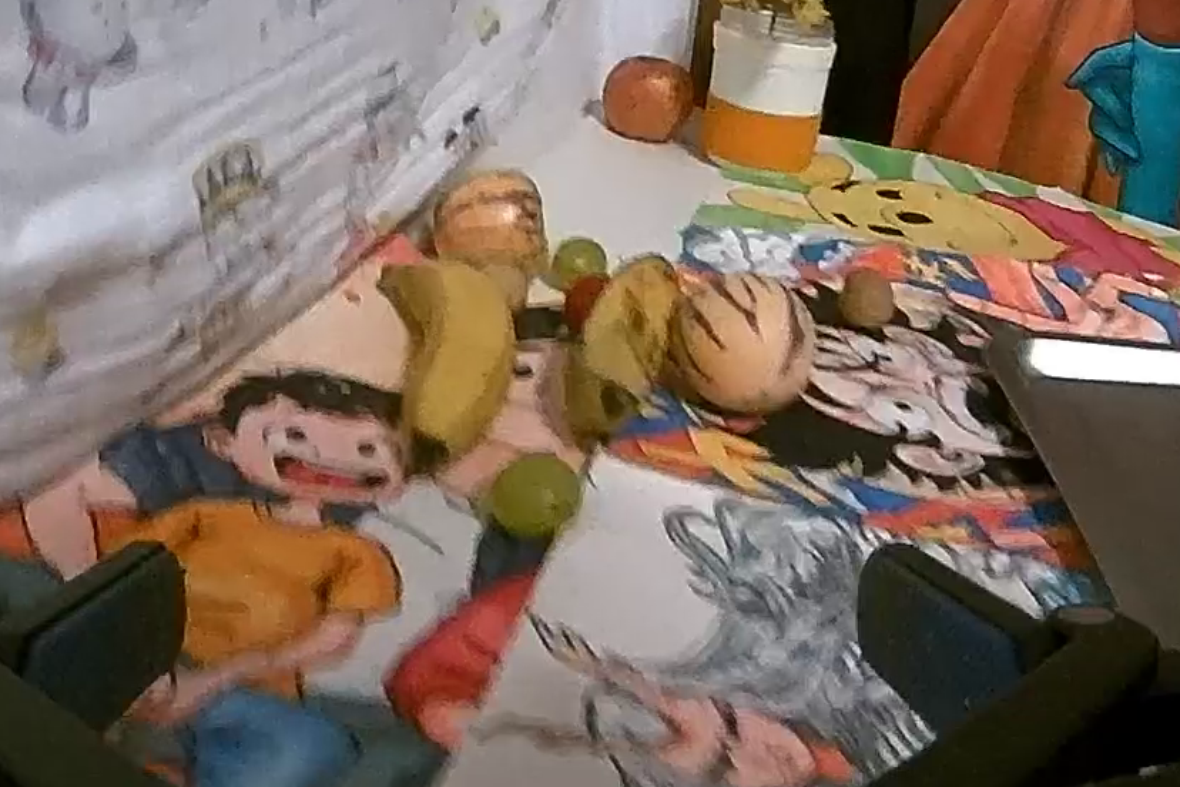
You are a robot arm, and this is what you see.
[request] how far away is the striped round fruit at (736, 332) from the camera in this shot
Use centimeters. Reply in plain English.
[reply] I'd say 36.7 cm.
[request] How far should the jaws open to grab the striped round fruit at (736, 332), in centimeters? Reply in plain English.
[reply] 5.2 cm, roughly.
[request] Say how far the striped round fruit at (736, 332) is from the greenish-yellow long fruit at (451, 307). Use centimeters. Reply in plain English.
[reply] I get 10.1 cm.
